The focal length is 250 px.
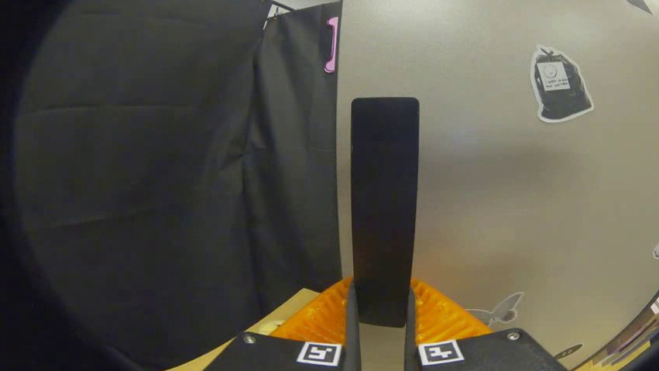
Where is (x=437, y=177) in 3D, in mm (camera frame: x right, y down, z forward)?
(58, -4, 129)

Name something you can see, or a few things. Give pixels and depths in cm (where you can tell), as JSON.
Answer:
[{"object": "cabinet door", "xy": [502, 152], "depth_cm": 10.9}, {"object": "tan tabletop", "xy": [193, 370]}]

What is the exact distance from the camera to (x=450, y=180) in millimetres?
126

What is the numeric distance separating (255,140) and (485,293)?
1172 millimetres

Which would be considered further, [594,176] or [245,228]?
[245,228]

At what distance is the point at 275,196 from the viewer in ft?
3.712

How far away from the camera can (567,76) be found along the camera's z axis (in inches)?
3.26

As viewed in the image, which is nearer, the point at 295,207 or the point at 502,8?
the point at 502,8

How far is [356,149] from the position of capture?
102 millimetres

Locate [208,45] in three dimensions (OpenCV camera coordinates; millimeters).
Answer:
(-630, -729, 940)

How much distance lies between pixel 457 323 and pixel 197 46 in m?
1.321

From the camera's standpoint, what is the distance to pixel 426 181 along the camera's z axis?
133mm

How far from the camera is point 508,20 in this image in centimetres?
8.8

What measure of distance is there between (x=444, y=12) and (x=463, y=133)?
3.41 inches

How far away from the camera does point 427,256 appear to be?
0.141m

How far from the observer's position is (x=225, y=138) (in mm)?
1103

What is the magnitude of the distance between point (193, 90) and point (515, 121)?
3.863ft

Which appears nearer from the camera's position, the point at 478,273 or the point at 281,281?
the point at 478,273
